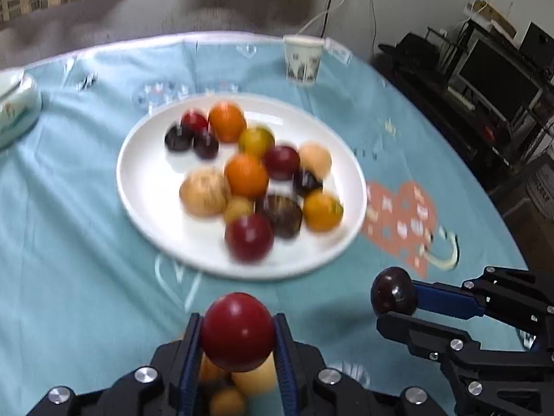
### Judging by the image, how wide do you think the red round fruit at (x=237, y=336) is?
2.8 cm

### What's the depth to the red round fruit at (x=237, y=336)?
10.2 cm

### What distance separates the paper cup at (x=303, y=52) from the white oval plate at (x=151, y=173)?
32.5 cm

